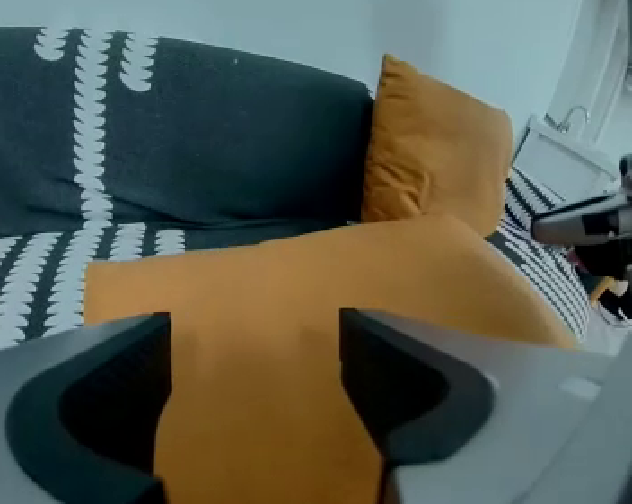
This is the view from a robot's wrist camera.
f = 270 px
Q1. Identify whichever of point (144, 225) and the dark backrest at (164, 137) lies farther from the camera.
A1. point (144, 225)

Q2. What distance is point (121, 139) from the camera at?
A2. 0.30 meters

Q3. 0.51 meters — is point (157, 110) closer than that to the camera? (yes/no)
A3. yes

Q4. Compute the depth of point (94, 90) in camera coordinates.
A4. 0.25 meters

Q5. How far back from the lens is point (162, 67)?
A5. 0.28 meters

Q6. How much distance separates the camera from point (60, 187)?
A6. 0.28 meters

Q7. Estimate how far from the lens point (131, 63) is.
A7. 0.26 meters

